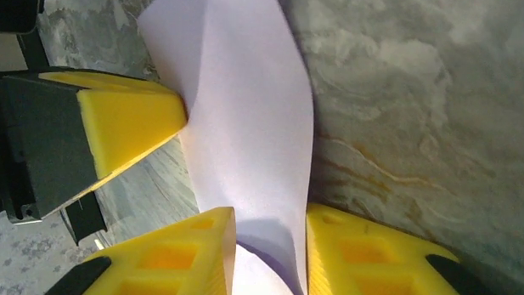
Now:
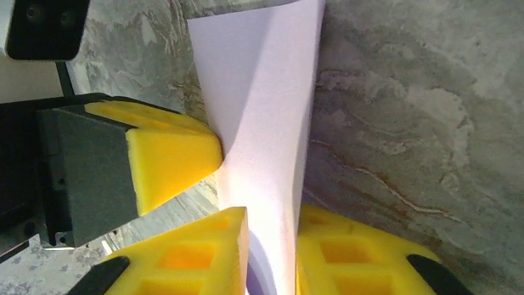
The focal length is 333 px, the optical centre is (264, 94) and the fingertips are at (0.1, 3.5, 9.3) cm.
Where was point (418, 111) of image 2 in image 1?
[392, 69]
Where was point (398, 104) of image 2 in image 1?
[371, 62]
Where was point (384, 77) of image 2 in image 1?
[355, 34]
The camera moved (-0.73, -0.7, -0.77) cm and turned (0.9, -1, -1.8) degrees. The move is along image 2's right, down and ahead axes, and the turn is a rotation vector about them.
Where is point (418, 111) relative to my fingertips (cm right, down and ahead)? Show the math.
In image 1: (392, 69)
Lens distortion: small
With the camera's turn undone = (392, 69) rotated by (-0.9, 1, 1.8) degrees = (399, 78)
Disparity in y = 78 - 111 = -33 px
Pixels from centre = 78 - 94 = -16 px
Depth = (focal length * move down - pixels from centre * move ahead) / disparity = (333 * (-0.7) - (-16) * (-0.77)) / (-33) = (-233.1 - 12.32) / (-33) = -245.42 / (-33) = 7.4 cm
Right of the camera = (x - centre x) * depth / focal length = (418 - 264) * 7.4 / 333 = 3.4 cm
Down from the camera = (y - centre y) * depth / focal length = (111 - 94) * 7.4 / 333 = 0.4 cm
From the fingertips = (right, down, depth) - fingertips = (3.4, 0.4, 7.4) - (0.1, 3.5, 9.3) = (3.3, -3.1, -1.9) cm
Between the fingers? no
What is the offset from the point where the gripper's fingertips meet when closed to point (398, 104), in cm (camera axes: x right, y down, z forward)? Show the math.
In image 1: (371, 62)
Lens distortion: small
With the camera's turn undone = (371, 62) rotated by (-0.9, 1, 1.8) degrees = (378, 71)
Disparity in y = 71 - 104 = -33 px
Pixels from centre = 71 - 94 = -23 px
Depth = (focal length * move down - pixels from centre * move ahead) / disparity = (333 * (-0.7) - (-23) * (-0.77)) / (-33) = (-233.1 - 17.71) / (-33) = -250.81 / (-33) = 7.6 cm
Right of the camera = (x - centre x) * depth / focal length = (398 - 264) * 7.6 / 333 = 3.1 cm
Down from the camera = (y - centre y) * depth / focal length = (104 - 94) * 7.6 / 333 = 0.2 cm
From the fingertips = (right, down, depth) - fingertips = (3.1, 0.2, 7.6) - (0.1, 3.5, 9.3) = (3.0, -3.3, -1.7) cm
Between the fingers? no
